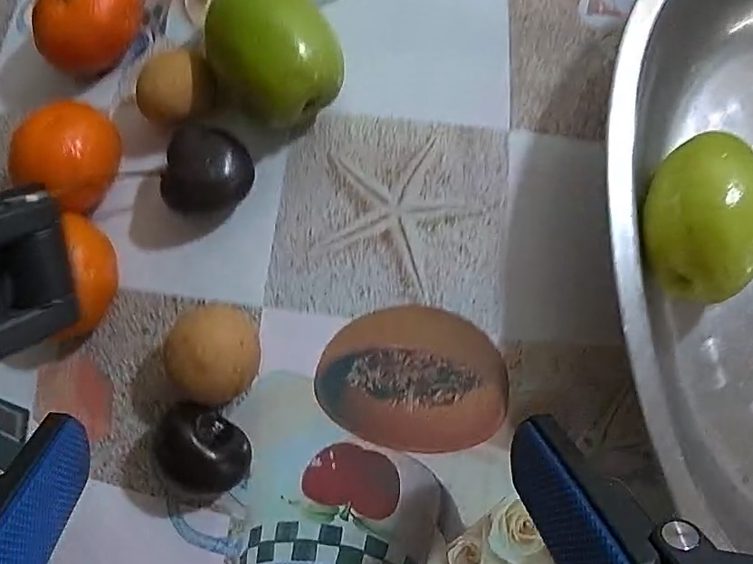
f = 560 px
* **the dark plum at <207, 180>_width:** 26 mm
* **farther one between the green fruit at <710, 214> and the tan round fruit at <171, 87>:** the tan round fruit
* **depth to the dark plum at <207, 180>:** 148 mm
